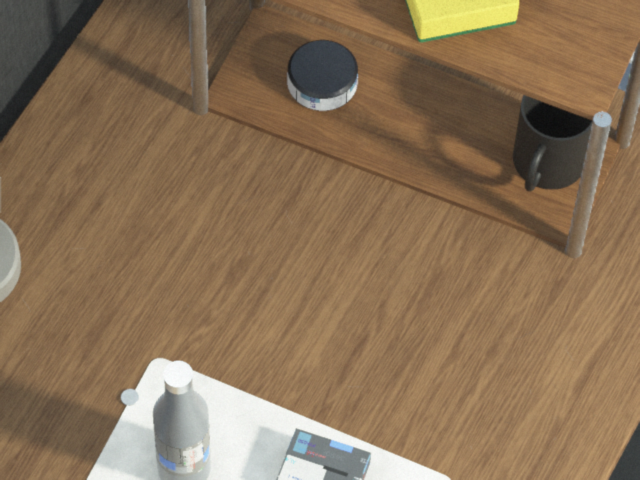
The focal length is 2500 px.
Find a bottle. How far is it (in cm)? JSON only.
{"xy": [181, 427], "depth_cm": 263.9}
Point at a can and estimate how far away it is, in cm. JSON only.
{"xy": [322, 75], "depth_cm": 299.5}
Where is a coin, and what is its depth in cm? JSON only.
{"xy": [130, 397], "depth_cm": 282.3}
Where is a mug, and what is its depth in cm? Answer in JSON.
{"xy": [549, 145], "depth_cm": 288.0}
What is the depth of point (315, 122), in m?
3.004
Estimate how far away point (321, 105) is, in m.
2.997
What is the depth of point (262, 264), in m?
2.916
